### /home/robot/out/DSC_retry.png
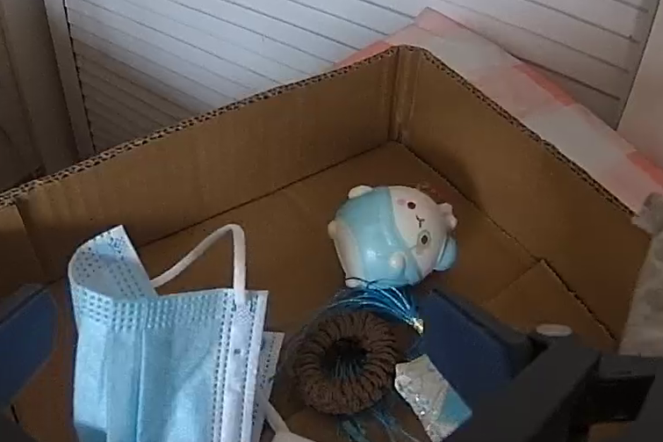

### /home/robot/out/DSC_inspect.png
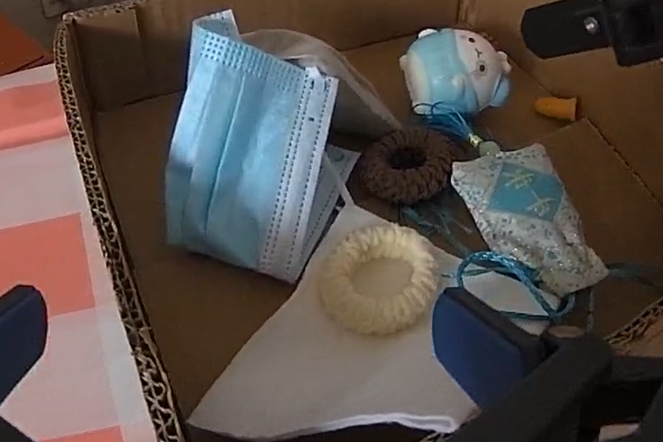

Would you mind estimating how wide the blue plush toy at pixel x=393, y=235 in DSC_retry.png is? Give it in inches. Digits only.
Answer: 2.2
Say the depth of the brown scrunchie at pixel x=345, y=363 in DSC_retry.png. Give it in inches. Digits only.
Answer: 9.6
